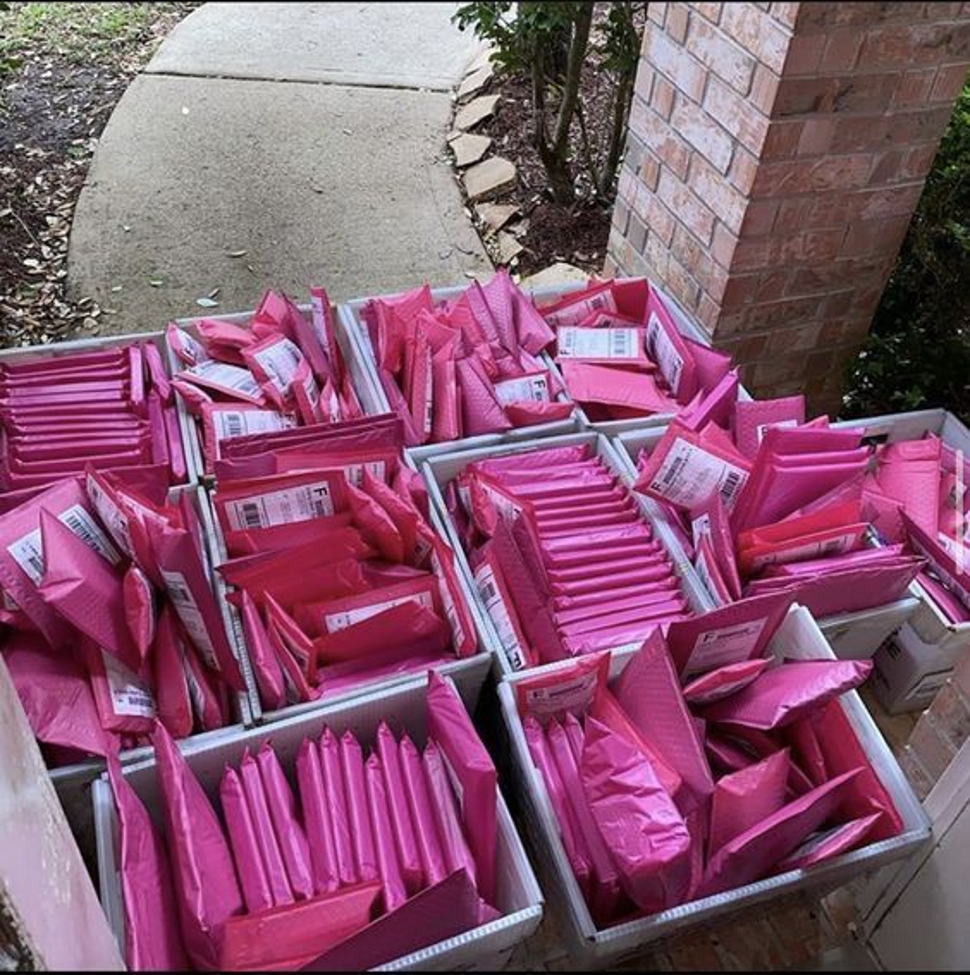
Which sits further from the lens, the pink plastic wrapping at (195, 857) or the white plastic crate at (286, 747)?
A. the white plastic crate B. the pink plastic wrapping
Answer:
A
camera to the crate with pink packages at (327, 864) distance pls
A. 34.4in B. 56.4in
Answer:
B
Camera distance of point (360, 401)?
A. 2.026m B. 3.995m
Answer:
A
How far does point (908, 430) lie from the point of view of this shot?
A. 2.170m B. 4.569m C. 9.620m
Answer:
A
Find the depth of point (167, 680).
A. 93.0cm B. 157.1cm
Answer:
B
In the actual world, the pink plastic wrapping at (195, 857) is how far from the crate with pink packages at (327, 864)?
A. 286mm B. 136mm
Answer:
B
